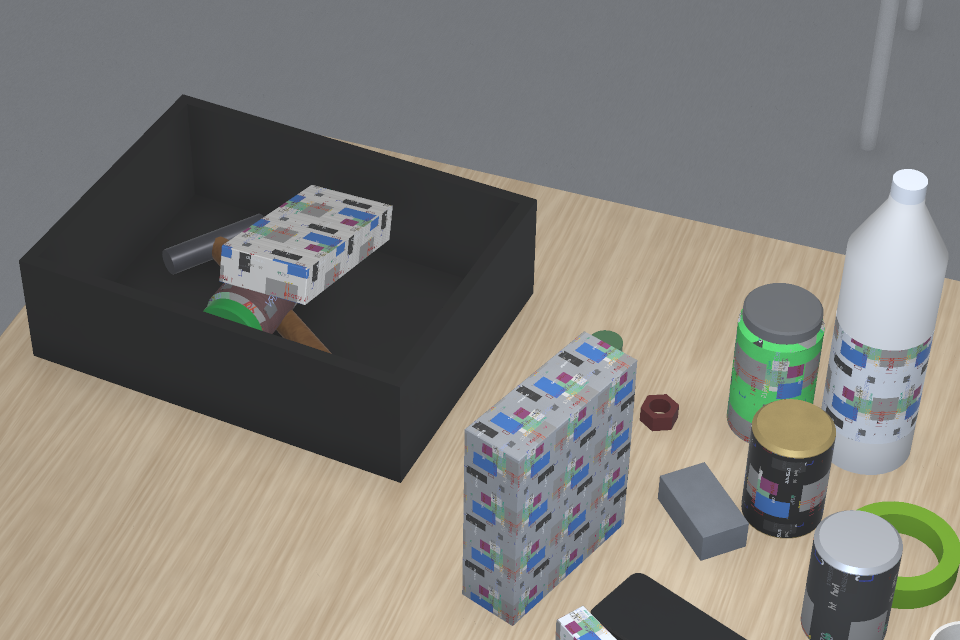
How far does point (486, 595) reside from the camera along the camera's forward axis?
194.1 centimetres

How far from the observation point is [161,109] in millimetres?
3793

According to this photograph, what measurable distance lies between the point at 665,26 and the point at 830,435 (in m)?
2.132

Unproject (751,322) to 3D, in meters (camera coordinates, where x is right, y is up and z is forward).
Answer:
(0.245, -0.002, 2.026)

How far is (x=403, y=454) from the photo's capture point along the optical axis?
205.2 cm

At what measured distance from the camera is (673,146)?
147.10 inches

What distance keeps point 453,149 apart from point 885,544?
1948 millimetres

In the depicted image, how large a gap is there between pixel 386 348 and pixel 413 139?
157.1cm

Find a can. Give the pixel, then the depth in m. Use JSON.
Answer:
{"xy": [788, 468], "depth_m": 1.960}

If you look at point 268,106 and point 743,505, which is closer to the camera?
point 743,505

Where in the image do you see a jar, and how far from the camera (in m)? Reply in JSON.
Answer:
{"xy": [774, 352], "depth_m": 2.025}

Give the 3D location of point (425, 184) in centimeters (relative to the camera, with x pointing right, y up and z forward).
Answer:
(-5.4, 13.4, 223.1)

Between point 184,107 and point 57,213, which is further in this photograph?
point 57,213

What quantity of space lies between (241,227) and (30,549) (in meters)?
0.452

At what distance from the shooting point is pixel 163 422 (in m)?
2.125

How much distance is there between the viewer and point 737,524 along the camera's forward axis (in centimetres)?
199.3

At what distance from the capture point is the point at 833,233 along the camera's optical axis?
356.9cm

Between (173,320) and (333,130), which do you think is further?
(333,130)

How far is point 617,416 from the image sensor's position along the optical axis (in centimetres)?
192.0
